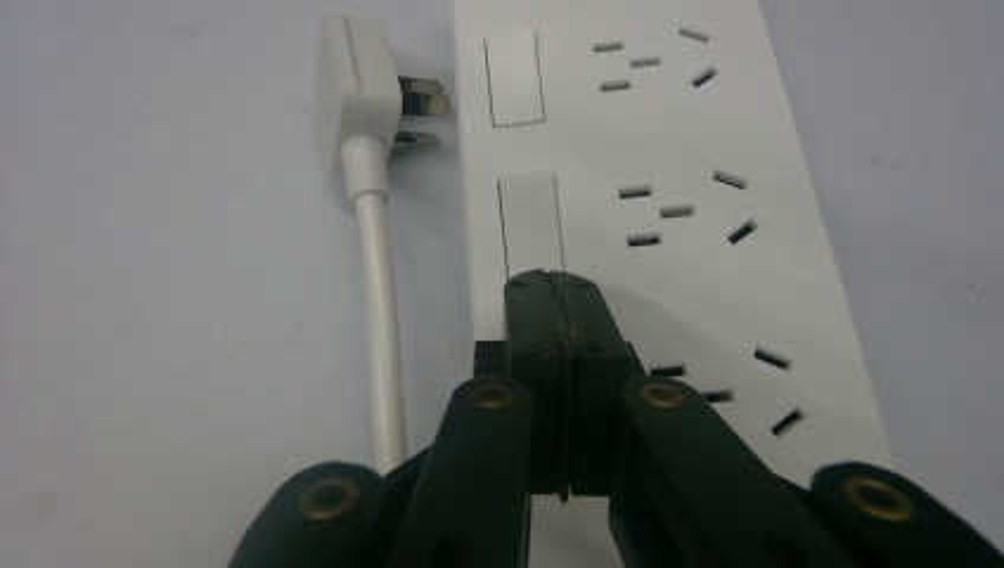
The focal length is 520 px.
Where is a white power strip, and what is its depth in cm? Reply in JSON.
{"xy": [640, 190], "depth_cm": 12.7}
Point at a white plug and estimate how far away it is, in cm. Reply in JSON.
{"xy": [363, 102], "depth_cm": 12.9}
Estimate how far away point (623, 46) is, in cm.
13.9
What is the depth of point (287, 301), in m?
0.15
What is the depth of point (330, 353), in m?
0.15
